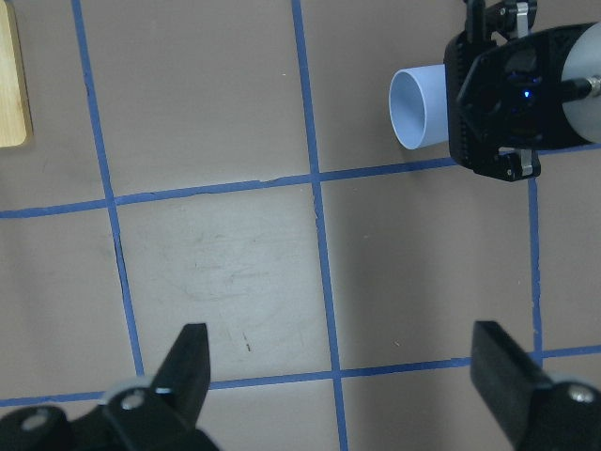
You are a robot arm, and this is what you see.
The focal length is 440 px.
1. Pixel (194, 318) further away than pixel (562, 427)?
Yep.
2. Check whether the distance from the camera to pixel (130, 382) is below 830mm.
Yep.
3. Estimate the distance between the camera and pixel (422, 395). In millimeters, please. Number only.
530
4. Camera distance of pixel (153, 133) (millimeters)? Number only.
491
